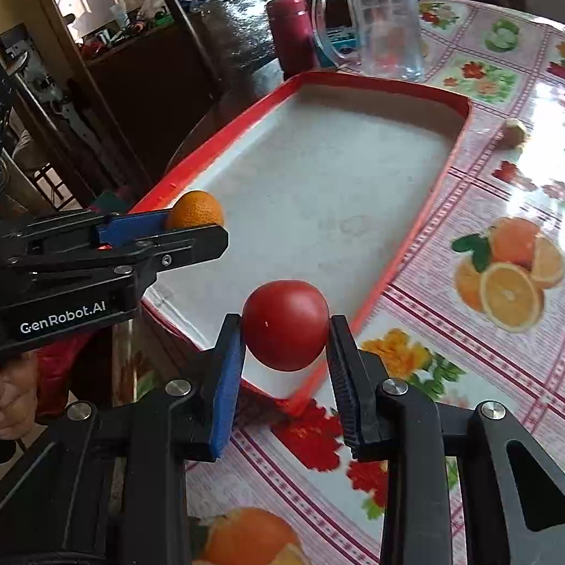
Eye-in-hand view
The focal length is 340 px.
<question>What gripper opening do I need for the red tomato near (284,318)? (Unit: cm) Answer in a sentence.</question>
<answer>The physical width of the red tomato near (284,318) comes out to 3.0 centimetres.</answer>
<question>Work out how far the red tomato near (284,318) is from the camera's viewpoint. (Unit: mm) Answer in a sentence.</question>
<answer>The red tomato near (284,318) is at a depth of 107 millimetres.</answer>
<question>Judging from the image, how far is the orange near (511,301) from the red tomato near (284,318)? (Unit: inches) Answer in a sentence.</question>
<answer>Between the orange near (511,301) and the red tomato near (284,318), the distance is 6.0 inches.</answer>
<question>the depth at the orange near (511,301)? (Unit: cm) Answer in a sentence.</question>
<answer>The orange near (511,301) lies at roughly 16.7 centimetres from the camera.</answer>
